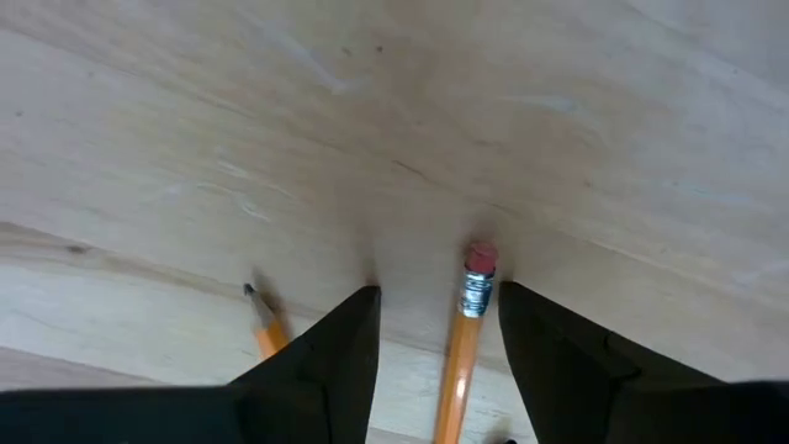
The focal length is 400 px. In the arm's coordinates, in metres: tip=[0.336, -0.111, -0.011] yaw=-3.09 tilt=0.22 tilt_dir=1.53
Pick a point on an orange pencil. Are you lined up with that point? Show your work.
Orange pencil: pixel (481, 259)
Where the gripper would land: (434, 295)
Offset right in the picture ≈ 0.011 m
Offset up in the picture ≈ 0.014 m
Picture right, in the arm's axes = (cos(yaw), sin(yaw)) = (cos(-3.09), sin(-3.09)) = (-0.999, -0.052)
Picture up, in the arm's axes = (-sin(yaw), cos(yaw)) = (0.052, -0.999)
Move = offset right × picture right + offset up × picture up = 0.011 × (-0.999, -0.052) + 0.014 × (0.052, -0.999) = (-0.010, -0.015) m
Goal = tip + move = (0.336, -0.111) + (-0.010, -0.015) = (0.326, -0.126) m
Distance to move = √((-0.010)² + (-0.015)²) = 0.018 m
Lined up (within 0.02 m)? 0.018 < 0.02, so yes
